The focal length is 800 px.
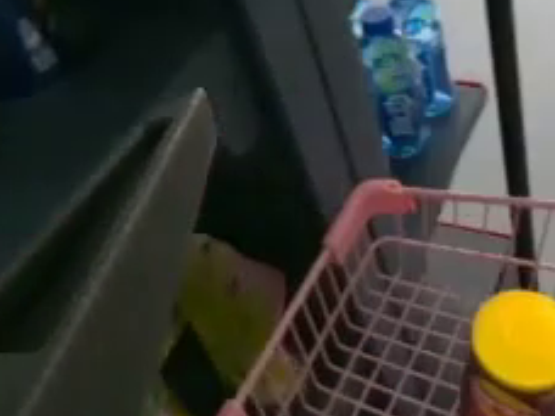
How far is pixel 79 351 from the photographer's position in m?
0.086

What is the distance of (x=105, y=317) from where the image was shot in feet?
0.302

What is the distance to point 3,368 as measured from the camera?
8.2 centimetres

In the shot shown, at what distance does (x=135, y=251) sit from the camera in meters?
0.100

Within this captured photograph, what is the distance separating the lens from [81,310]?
8.7 cm

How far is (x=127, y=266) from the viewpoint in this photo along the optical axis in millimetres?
97

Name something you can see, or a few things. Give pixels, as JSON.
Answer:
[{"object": "can", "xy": [517, 397]}]

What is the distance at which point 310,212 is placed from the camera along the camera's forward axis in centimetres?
65.7

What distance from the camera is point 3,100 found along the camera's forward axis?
21.77 inches
